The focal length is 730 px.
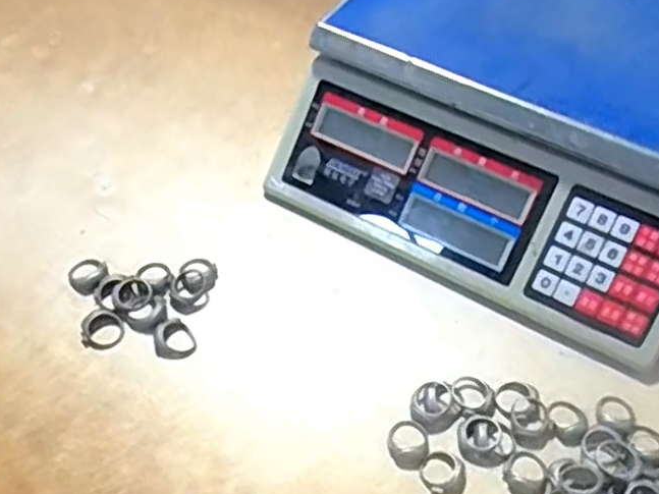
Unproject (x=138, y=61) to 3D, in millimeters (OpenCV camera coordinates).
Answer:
(-160, -155, 611)

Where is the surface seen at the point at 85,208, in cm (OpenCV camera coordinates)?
(-17.1, -2.7, 51.3)

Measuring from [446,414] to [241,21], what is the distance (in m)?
0.397

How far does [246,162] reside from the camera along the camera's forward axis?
54.7 centimetres

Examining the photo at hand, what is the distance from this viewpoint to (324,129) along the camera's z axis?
0.505 metres

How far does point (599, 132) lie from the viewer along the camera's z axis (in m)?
0.425

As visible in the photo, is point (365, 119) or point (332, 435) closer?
point (332, 435)

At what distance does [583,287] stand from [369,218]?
144 millimetres

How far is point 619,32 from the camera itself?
47.8 centimetres

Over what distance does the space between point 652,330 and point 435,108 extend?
0.188 meters

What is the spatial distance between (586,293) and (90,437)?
302mm

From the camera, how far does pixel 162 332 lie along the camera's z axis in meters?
0.449

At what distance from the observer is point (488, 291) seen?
0.467 m

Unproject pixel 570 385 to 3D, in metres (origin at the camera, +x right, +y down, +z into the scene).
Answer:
(0.144, 0.083, 0.436)

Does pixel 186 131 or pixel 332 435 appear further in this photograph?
pixel 186 131

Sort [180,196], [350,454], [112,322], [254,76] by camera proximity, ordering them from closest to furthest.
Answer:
[350,454] → [112,322] → [180,196] → [254,76]

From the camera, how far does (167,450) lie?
40.7 cm

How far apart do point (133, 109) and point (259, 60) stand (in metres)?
0.114

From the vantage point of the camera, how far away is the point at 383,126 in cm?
48.6

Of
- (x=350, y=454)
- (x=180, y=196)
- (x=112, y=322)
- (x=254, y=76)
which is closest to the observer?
(x=350, y=454)

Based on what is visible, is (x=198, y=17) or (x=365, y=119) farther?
(x=198, y=17)

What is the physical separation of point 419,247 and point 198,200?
16.1 cm

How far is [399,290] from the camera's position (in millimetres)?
476
